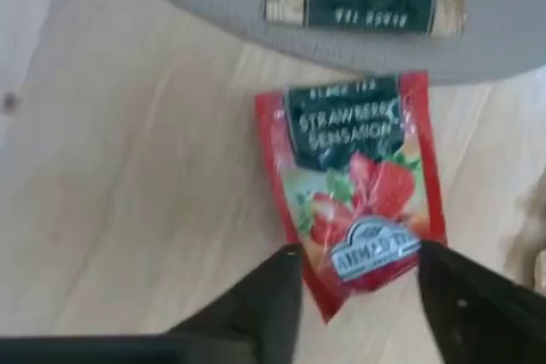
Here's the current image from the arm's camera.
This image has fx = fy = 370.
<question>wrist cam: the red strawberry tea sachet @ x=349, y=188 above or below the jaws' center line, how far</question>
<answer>up: 0.8 inches</answer>
